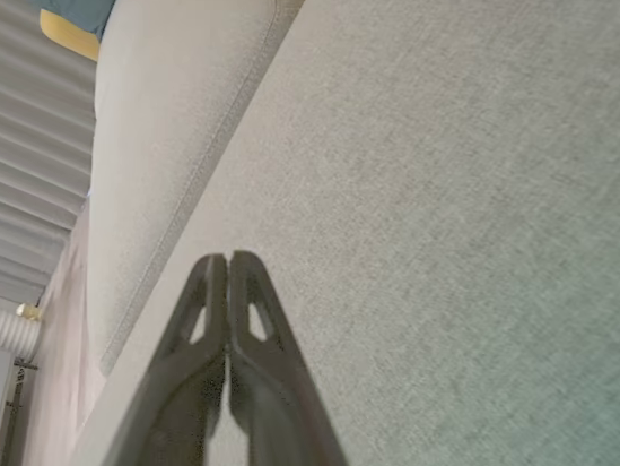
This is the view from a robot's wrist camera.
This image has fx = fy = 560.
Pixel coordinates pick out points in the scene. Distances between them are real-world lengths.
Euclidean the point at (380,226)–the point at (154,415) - 15 cm.
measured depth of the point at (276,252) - 26 cm.
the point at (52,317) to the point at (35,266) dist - 85 cm.
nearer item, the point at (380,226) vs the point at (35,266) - The point at (380,226).
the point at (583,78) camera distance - 16 cm.
